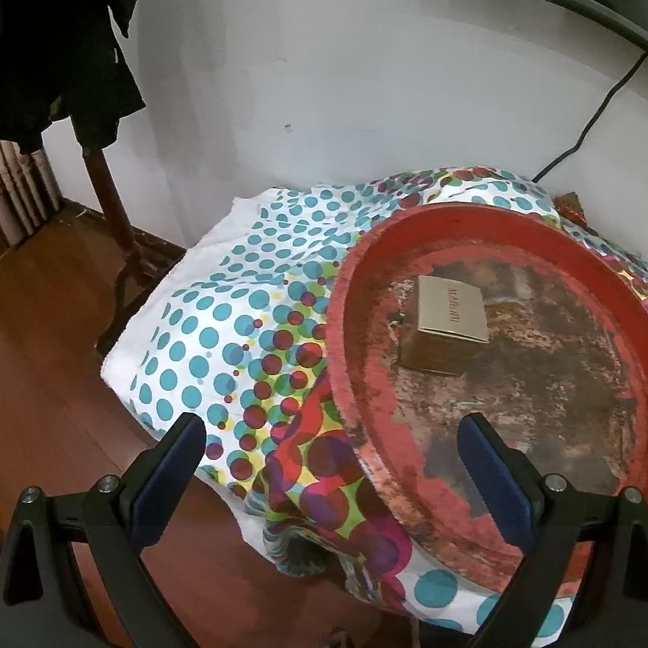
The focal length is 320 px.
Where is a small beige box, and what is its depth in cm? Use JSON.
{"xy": [446, 328], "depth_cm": 17.2}
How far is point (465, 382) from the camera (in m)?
0.199
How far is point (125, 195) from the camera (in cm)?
103.2
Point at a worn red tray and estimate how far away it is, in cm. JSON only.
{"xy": [573, 377], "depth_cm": 20.1}
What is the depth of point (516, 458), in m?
0.076
